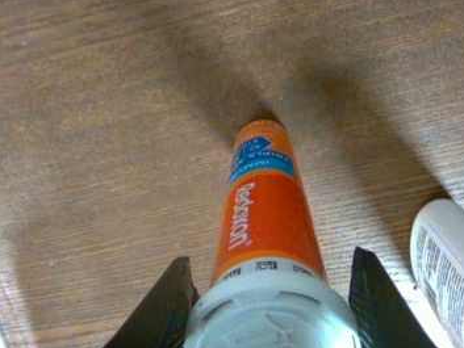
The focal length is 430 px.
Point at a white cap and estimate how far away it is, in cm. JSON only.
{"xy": [270, 317], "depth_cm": 7.3}
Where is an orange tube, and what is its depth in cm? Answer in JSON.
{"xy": [267, 219], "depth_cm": 10.1}
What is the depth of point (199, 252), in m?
0.222
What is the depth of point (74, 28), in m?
0.196
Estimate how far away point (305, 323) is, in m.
0.073
